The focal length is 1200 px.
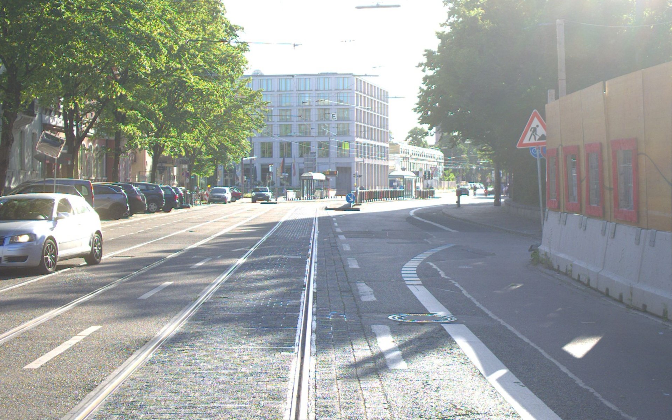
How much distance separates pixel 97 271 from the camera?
20019 mm

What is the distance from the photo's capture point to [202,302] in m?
15.1

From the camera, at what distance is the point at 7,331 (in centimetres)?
1222

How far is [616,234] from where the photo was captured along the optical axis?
17.3 meters

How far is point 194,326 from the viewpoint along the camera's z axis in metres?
12.7

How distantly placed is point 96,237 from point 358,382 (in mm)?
14459

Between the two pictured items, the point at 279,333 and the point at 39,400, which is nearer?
the point at 39,400

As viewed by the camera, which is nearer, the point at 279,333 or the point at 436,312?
the point at 279,333

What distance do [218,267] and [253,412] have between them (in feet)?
42.4

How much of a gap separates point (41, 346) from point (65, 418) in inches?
131

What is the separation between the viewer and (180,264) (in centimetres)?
2165

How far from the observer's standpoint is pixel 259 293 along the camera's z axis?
16005 millimetres

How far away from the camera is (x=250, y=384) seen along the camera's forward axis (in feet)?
29.1

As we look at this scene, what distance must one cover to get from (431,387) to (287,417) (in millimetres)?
1577

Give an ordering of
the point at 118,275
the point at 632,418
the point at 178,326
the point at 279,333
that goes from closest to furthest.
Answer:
the point at 632,418
the point at 279,333
the point at 178,326
the point at 118,275

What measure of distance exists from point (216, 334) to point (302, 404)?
3.65 meters

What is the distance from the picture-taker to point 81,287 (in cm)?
1714

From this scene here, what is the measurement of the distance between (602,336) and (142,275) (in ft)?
30.5

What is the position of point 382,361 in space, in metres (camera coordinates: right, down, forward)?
(0.41, 1.31, 10.19)

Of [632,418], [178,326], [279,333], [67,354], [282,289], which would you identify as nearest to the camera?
[632,418]

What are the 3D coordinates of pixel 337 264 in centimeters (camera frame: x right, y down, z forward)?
(7, 105, 2137)

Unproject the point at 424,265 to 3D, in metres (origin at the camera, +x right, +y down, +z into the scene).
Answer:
(1.59, 1.05, 21.11)

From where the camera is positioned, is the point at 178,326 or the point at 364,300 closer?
the point at 178,326
